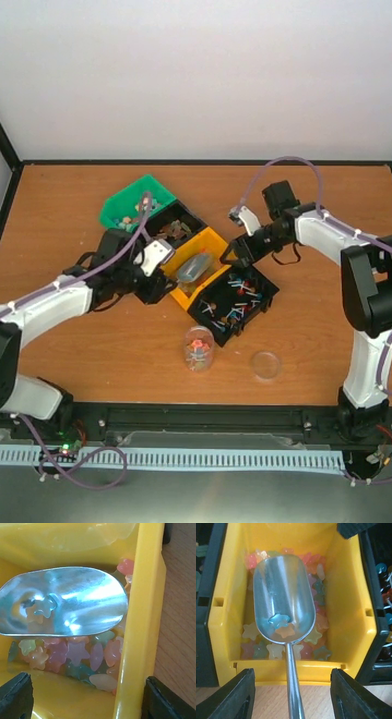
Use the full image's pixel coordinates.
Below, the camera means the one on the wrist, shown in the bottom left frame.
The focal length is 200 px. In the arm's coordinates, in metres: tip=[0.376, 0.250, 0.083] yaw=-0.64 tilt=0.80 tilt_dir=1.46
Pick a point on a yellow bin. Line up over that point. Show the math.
Yellow bin: at (143, 569)
Spot straight below the gripper: (132, 676)
Gap right in the picture ≈ 0.030 m
Gap up in the picture ≈ 0.051 m
Picture right, in the arm's axes = (cos(yaw), sin(yaw)) = (cos(-0.64), sin(-0.64)) = (0.802, -0.597)
Picture up, in the arm's axes = (-sin(yaw), cos(yaw)) = (0.597, 0.802)
Move = gap right · picture right + gap up · picture up = 0.030 · (0.802, -0.597) + 0.051 · (0.597, 0.802) = (0.055, 0.023) m
New position = tip + move = (0.376, 0.250) + (0.055, 0.023) = (0.431, 0.273) m
Distance to move = √(0.055² + 0.023²) = 0.060 m
Already lined up (within 0.02 m)? 0.060 ≥ 0.02, so no
